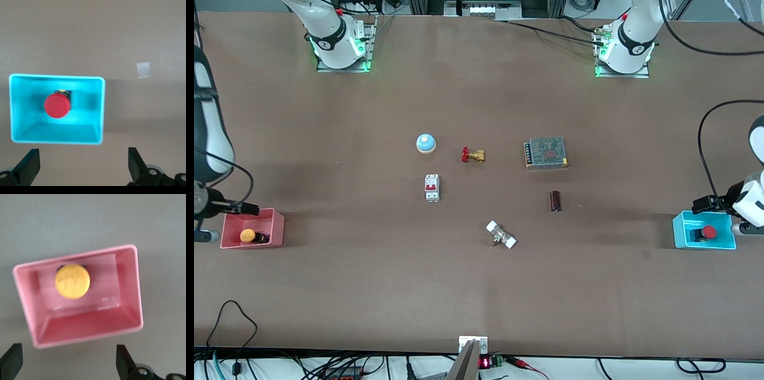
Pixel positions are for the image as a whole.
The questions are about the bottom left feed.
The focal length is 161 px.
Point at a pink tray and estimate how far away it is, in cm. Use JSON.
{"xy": [132, 294], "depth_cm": 22.2}
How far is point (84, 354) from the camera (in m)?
0.292
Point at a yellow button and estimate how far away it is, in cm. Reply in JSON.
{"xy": [73, 281], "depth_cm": 17.6}
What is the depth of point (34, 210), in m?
0.231
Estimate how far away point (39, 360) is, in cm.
28.9
